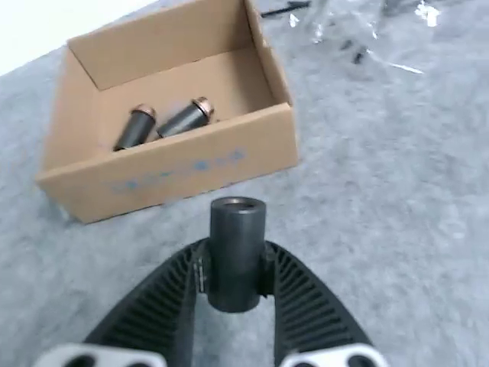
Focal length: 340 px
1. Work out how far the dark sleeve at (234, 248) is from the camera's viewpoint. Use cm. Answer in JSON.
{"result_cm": 10.7}
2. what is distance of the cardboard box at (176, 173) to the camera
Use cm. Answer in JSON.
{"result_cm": 20.8}
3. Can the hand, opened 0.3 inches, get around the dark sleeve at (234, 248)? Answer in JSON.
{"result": false}
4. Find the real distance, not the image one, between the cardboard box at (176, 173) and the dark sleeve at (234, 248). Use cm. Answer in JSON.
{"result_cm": 11.1}
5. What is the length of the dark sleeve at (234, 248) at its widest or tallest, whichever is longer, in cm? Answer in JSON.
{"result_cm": 3.8}
